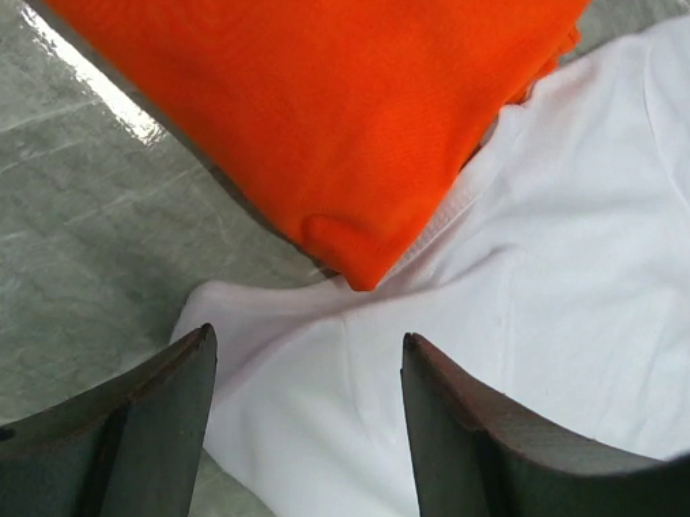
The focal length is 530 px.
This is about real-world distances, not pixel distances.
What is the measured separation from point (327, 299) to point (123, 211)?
0.330ft

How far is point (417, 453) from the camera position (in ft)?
0.415

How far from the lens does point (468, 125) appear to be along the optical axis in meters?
0.240

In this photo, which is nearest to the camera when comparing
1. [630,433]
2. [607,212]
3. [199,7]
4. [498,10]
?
[199,7]

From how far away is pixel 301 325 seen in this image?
24.8 centimetres

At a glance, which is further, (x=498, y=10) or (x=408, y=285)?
(x=408, y=285)

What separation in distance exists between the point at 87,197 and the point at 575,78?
266 mm

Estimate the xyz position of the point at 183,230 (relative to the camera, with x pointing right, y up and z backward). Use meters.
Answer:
(-0.067, 0.011, -0.218)

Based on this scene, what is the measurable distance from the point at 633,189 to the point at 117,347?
0.324m

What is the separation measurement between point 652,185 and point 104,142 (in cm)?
33.8

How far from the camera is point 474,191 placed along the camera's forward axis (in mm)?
271

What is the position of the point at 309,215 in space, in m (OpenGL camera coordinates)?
(-0.015, 0.017, -0.218)

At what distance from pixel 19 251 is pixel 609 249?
333 millimetres

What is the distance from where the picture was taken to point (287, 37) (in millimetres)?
192

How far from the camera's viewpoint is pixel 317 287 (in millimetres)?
253

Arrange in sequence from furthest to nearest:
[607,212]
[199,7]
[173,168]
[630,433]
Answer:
1. [630,433]
2. [607,212]
3. [173,168]
4. [199,7]

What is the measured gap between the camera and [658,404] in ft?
1.351

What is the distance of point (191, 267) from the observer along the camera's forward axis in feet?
0.731

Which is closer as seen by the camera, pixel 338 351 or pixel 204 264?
pixel 204 264

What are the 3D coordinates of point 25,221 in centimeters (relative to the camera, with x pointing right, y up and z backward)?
(-11.7, 1.4, -19.0)

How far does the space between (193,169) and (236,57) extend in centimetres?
5.1

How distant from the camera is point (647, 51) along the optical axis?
33.4 cm

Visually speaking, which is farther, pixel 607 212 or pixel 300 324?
pixel 607 212
